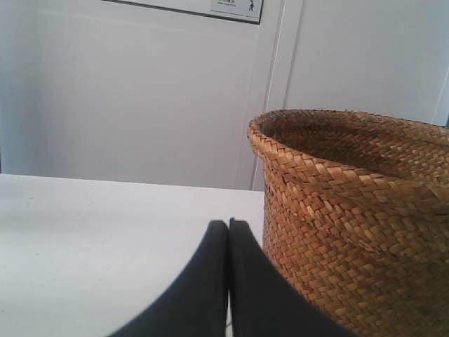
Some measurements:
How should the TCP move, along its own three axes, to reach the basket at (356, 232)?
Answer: right: 9.1 cm / down: 6.6 cm / forward: 10.8 cm
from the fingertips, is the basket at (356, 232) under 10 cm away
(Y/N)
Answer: N
